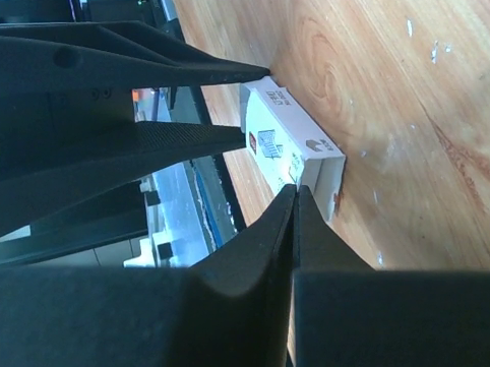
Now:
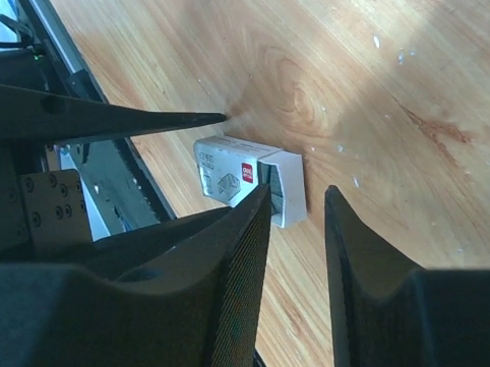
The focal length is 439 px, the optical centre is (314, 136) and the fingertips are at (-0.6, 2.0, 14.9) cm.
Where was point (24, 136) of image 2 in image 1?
[35, 91]
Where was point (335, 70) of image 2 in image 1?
[365, 57]
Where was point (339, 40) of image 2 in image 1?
[371, 20]
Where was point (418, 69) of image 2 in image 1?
[452, 73]
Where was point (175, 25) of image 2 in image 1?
out of view
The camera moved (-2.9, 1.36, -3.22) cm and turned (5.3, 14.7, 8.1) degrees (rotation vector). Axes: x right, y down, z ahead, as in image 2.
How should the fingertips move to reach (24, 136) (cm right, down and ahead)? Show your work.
Same point in image 1: (35, 91)
Lens distortion: small
With the camera's turn undone = (35, 91) rotated by (-5.3, -14.7, -8.1) degrees = (-160, 184)
Shift in x = -160 - 24 = -184 px
Pixels from centre = -160 - 314 = -474 px
Depth = (focal length · move right - pixels from centre · move ahead) / shift = (439 · (-2.9) - (-474) · (-3.22)) / (-184) = (-1273.1 - 1526.28) / (-184) = -2799.38 / (-184) = 15.2 cm
Right of the camera = (x - centre x) · depth / focal length = (24 - 314) · 15.2 / 439 = -10.0 cm
Down from the camera = (y - centre y) · depth / focal length = (136 - 136) · 15.2 / 439 = 0.0 cm
From the fingertips = (right, down, depth) - fingertips = (-10.0, 0.0, 15.2) - (-0.6, 2.0, 14.9) = (-9.4, -2.0, 0.3) cm
Between the fingers? no
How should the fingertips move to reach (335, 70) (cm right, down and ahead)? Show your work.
Same point in image 1: (365, 57)
Lens distortion: small
With the camera's turn undone = (365, 57) rotated by (-5.3, -14.7, -8.1) degrees = (243, 100)
Shift in x = 243 - 335 = -92 px
Pixels from centre = 243 - 314 = -71 px
Depth = (focal length · move right - pixels from centre · move ahead) / shift = (439 · (-2.9) - (-71) · (-3.22)) / (-92) = (-1273.1 - 228.62) / (-92) = -1501.72 / (-92) = 16.3 cm
Right of the camera = (x - centre x) · depth / focal length = (335 - 314) · 16.3 / 439 = 0.8 cm
Down from the camera = (y - centre y) · depth / focal length = (70 - 136) · 16.3 / 439 = -2.5 cm
From the fingertips = (right, down, depth) - fingertips = (0.8, -2.5, 16.3) - (-0.6, 2.0, 14.9) = (1.4, -4.5, 1.4) cm
Between the fingers? no
